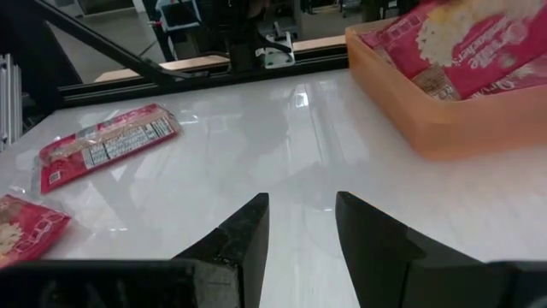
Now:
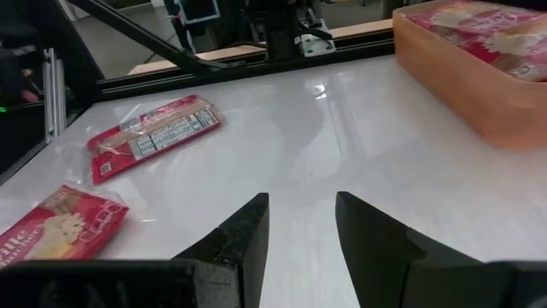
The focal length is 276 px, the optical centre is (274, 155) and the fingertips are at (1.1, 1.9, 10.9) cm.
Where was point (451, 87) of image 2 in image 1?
[391, 103]
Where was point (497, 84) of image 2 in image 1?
[421, 102]
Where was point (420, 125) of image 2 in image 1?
[365, 138]
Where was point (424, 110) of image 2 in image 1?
[369, 124]
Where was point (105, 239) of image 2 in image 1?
[42, 248]
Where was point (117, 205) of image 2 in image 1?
[59, 214]
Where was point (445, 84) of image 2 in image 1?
[387, 100]
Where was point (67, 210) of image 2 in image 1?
[7, 219]
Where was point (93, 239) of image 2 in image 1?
[29, 249]
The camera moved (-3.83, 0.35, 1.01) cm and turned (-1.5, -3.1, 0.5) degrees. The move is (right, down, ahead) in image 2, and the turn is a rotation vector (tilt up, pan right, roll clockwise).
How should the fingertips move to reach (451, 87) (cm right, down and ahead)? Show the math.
In image 1: (391, 103)
Lens distortion: small
Corrected for the turn = (391, 103) rotated by (1.5, 3.1, -0.5) degrees = (409, 93)
Shift in x = 409 - 451 = -42 px
Pixels from centre = 409 - 274 = 135 px
Depth = (focal length · move right - pixels from centre · move ahead) / shift = (276 · (-3.83) - 135 · 1.01) / (-42) = (-1057.08 - 136.35) / (-42) = -1193.43 / (-42) = 28.4 cm
Right of the camera ≈ 18.4 cm
Down from the camera ≈ -7.1 cm
Offset = (right, down, depth) - fingertips = (18.4, -7.1, 28.4) - (1.1, 1.9, 10.9) = (17.3, -9.0, 17.5) cm
Would closing now pinch that exact spot? no
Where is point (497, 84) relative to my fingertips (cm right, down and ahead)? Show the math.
In image 1: (421, 102)
Lens distortion: small
Corrected for the turn = (421, 102) rotated by (1.5, 3.1, -0.5) degrees = (441, 91)
Shift in x = 441 - 497 = -56 px
Pixels from centre = 441 - 274 = 167 px
Depth = (focal length · move right - pixels from centre · move ahead) / shift = (276 · (-3.83) - 167 · 1.01) / (-56) = (-1057.08 - 168.67) / (-56) = -1225.75 / (-56) = 21.9 cm
Right of the camera = (x - centre x) · depth / focal length = (497 - 274) · 21.9 / 276 = 17.7 cm
Down from the camera = (y - centre y) · depth / focal length = (84 - 155) · 21.9 / 276 = -5.6 cm
Offset = (right, down, depth) - fingertips = (17.7, -5.6, 21.9) - (1.1, 1.9, 10.9) = (16.6, -7.5, 11.0) cm
Would closing now pinch that exact spot? no
